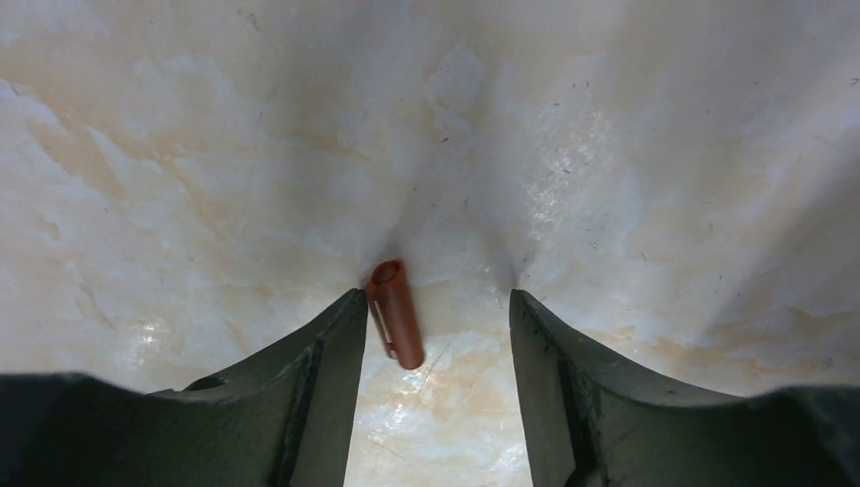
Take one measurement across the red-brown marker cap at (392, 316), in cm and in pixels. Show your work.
Actual size ≈ 1.5 cm
Edge pixels: (374, 321), (414, 311)
Size in the image = √((414 − 374)² + (321 − 311)²) = 41 px
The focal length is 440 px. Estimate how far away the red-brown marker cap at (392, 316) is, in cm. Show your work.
Depth = focal length × actual size / size in the image = 440 × 1.5 / 41 = 16.1 cm
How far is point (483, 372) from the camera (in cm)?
17.7
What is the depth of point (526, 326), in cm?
12.2
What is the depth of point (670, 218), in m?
0.140
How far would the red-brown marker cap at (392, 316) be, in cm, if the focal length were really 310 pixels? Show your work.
Depth = focal length × actual size / size in the image = 310 × 1.5 / 41 = 11.3 cm
